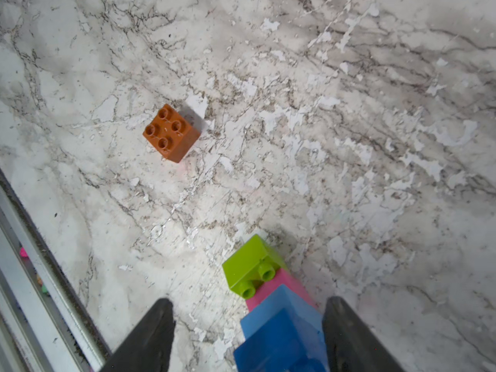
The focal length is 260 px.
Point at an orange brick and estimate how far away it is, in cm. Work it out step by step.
Location: (172, 132)
Edges: (153, 119), (188, 150)
Span in pixels = √((188 − 153)² + (150 − 119)²) = 47 px
Actual span ≈ 3.7 cm
Depth = focal length × actual span / span in pixels = 260 × 3.7 / 47 = 20.5 cm
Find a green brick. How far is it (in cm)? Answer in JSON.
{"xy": [252, 258], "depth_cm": 16.2}
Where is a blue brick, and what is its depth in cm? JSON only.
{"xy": [282, 342], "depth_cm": 11.0}
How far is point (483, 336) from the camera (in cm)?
15.5
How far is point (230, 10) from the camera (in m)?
0.234
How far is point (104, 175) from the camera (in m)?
0.238
